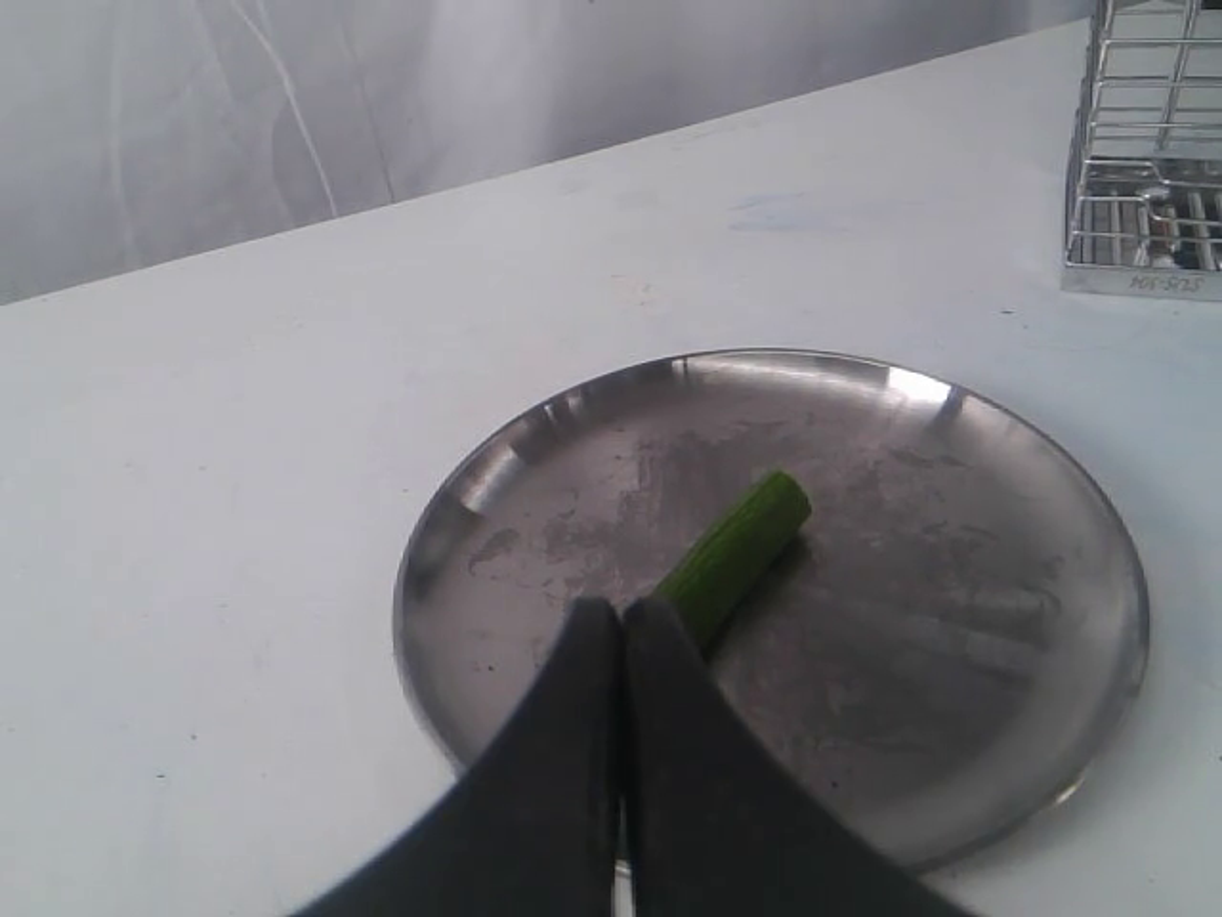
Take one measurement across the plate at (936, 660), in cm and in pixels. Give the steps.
True span ≈ 24.8 cm
Edges: (429, 508), (1142, 671)
Apparent span = sqrt((1142 - 429)^2 + (671 - 508)^2) = 731 px
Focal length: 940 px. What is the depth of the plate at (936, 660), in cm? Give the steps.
Distance from the camera = focal length * true span / apparent span = 940 * 24.8 / 731 = 31.9 cm
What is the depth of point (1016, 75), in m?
0.774
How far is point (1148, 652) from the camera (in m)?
0.281
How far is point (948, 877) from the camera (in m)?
0.242
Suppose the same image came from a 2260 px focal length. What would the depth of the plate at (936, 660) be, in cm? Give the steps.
Distance from the camera = focal length * true span / apparent span = 2260 * 24.8 / 731 = 76.7 cm
